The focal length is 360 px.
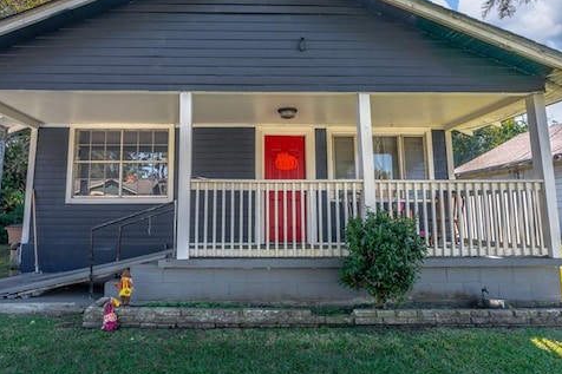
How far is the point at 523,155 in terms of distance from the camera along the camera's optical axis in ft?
47.5

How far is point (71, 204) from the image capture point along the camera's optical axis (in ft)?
22.1

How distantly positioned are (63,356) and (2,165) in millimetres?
12953

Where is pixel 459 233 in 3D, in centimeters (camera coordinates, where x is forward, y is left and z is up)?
(530, -244, -63)

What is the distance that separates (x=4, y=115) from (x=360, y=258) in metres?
6.26

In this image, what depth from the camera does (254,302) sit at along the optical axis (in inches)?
190

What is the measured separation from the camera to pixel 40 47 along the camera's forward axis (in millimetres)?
4809

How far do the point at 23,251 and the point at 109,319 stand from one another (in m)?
3.95

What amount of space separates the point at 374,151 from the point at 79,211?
6.19 m

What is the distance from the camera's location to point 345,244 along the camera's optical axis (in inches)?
199

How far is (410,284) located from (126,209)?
17.0ft

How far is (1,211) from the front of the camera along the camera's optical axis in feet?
42.0

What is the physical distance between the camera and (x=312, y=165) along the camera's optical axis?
7.38 m

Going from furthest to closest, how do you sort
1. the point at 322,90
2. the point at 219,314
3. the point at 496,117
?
the point at 496,117 > the point at 322,90 > the point at 219,314

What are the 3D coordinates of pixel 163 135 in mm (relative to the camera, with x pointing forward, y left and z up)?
(7138, 2430, 1073)

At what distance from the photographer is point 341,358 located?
353 cm

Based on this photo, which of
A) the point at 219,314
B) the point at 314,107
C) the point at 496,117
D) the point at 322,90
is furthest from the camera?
the point at 496,117

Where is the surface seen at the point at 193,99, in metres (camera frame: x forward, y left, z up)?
(5.67, 1.44, 1.42)

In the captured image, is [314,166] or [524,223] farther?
[314,166]

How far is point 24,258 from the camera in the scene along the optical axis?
21.4 ft

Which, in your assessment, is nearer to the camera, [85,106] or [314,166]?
[85,106]

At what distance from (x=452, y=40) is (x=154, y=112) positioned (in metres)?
4.91

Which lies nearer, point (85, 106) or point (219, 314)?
point (219, 314)
